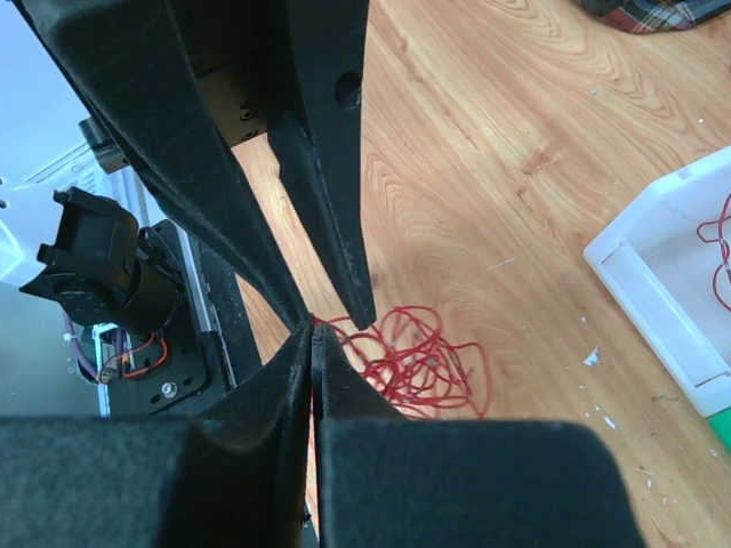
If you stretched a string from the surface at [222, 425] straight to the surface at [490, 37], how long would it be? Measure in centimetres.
51.3cm.
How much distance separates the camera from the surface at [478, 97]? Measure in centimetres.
46.4cm.
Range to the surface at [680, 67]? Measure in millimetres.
412mm.
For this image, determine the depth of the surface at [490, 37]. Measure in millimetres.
491mm.
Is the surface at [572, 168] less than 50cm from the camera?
Yep.
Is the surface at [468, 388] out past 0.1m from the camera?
Yep.
